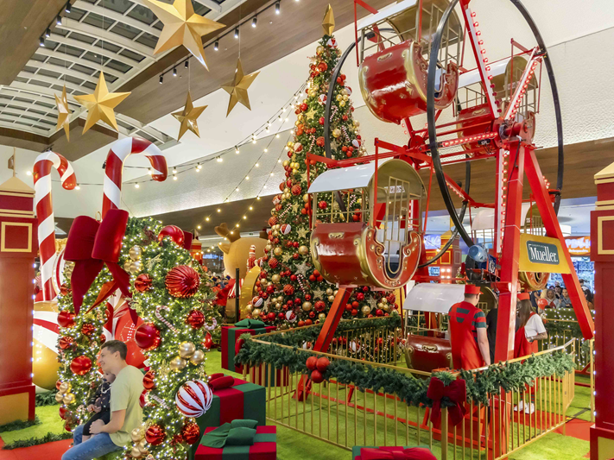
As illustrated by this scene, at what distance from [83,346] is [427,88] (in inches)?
145

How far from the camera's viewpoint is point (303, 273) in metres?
7.17

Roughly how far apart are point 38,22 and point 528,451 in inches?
406

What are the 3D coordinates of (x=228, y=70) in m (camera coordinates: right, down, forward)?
(-1.96, -3.99, 10.95)

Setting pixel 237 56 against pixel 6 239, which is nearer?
pixel 6 239

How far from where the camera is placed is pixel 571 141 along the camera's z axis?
23.4 feet

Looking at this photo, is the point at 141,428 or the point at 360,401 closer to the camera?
the point at 141,428

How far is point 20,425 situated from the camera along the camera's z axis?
16.3 feet

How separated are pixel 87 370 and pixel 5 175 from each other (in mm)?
17551

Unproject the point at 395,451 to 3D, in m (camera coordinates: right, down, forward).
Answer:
(0.56, 1.40, 2.73)

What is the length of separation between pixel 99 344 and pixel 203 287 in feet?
3.49

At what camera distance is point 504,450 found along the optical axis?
155 inches

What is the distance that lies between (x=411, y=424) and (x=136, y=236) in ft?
12.0

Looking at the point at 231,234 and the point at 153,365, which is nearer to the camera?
the point at 153,365

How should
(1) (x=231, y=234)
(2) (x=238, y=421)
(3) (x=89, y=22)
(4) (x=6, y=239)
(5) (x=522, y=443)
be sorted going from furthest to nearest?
1. (1) (x=231, y=234)
2. (3) (x=89, y=22)
3. (4) (x=6, y=239)
4. (5) (x=522, y=443)
5. (2) (x=238, y=421)

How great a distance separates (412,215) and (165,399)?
11.6 feet

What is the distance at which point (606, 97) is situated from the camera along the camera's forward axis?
6795 mm

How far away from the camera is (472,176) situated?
26.8 ft

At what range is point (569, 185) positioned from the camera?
288 inches

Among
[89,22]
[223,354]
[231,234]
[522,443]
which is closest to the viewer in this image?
[522,443]

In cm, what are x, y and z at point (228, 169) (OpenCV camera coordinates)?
(-261, -202, 1463)

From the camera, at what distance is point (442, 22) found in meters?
3.80

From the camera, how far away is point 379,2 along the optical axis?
303 inches
